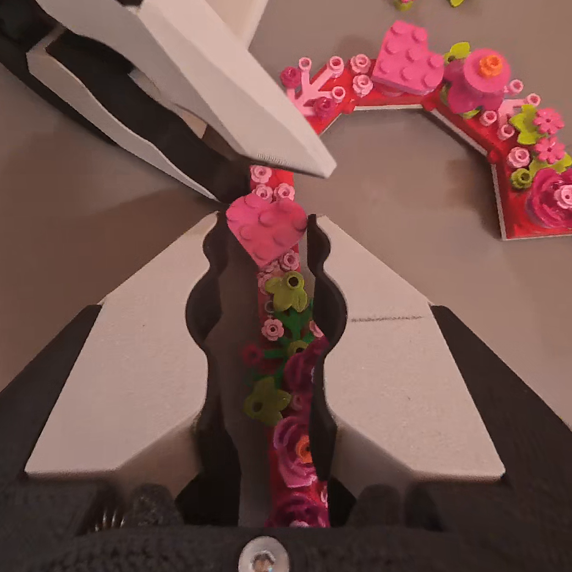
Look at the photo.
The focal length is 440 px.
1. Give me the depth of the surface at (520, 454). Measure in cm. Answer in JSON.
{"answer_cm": 6.9}
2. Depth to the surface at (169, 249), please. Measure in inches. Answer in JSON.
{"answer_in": 4.4}
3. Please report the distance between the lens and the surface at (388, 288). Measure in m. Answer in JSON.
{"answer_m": 0.101}
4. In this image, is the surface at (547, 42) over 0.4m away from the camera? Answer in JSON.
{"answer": false}
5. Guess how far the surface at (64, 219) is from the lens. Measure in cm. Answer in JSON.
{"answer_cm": 17.4}
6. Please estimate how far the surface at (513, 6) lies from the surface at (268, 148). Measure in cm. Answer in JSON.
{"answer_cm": 14.4}
